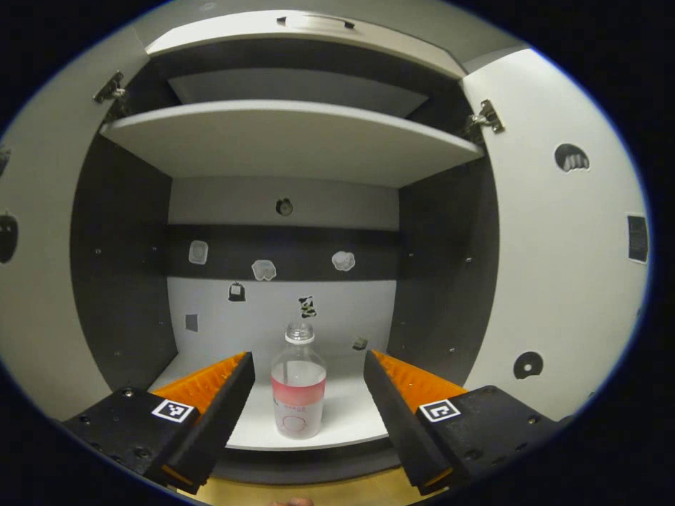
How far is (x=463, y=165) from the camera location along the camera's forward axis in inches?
11.43

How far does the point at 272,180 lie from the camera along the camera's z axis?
0.41 metres

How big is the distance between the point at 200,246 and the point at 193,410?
394mm

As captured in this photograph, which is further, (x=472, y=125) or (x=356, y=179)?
(x=356, y=179)

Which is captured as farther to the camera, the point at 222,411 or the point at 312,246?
the point at 312,246

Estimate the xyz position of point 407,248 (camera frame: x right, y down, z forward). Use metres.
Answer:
(0.143, -0.011, 0.451)

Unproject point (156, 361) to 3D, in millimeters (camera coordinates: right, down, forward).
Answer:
(-319, 227, 272)

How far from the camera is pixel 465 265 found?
295mm

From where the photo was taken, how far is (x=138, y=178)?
0.23 m

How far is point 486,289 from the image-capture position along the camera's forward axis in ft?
0.82

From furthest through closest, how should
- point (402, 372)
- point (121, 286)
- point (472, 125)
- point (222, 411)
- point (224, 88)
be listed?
point (224, 88) → point (472, 125) → point (121, 286) → point (402, 372) → point (222, 411)

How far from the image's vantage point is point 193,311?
15.17 inches

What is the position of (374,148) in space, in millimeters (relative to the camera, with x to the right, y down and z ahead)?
(54, -162, 284)

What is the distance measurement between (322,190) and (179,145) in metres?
0.28

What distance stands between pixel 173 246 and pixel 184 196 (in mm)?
118

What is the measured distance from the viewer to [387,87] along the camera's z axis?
30.0 cm

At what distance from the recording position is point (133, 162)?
0.21m

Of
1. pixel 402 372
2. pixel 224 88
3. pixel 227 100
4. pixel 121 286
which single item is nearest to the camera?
pixel 402 372

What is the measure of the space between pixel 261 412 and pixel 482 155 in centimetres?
53.1

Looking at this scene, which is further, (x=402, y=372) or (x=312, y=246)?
(x=312, y=246)

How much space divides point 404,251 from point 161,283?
0.49 metres

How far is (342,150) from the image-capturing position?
295mm

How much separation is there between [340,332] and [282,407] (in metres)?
0.28
